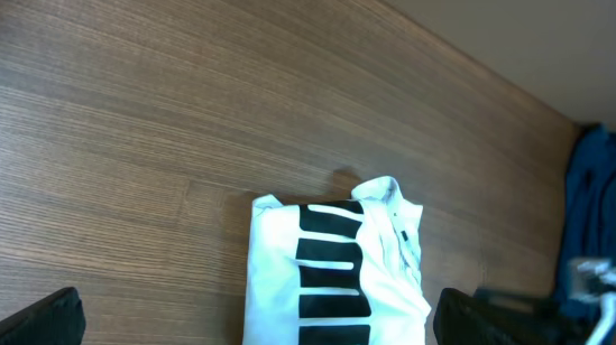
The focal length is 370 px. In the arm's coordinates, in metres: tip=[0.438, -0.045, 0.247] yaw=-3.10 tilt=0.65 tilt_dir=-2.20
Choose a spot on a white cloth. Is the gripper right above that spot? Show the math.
White cloth: pixel (337, 310)
Where the gripper would land: (138, 223)
Offset right in the image ~ 0.177 m
Offset up in the image ~ -0.083 m
Image right, in the arm's axes = (cos(yaw), sin(yaw)) = (cos(-3.10), sin(-3.10)) = (-0.999, -0.042)
Image up, in the arm's axes = (-sin(yaw), cos(yaw)) = (0.042, -0.999)
Move = offset right * image right + offset up * image up = 0.177 * (-0.999, -0.042) + (-0.083) * (0.042, -0.999) = (-0.180, 0.075) m
Goal = tip + move = (0.438, -0.045) + (-0.180, 0.075) = (0.258, 0.030) m
Distance to move = sqrt((-0.180)**2 + 0.075**2) = 0.195 m
Lined up (within 0.02 m)? 0.195 >= 0.02, so no
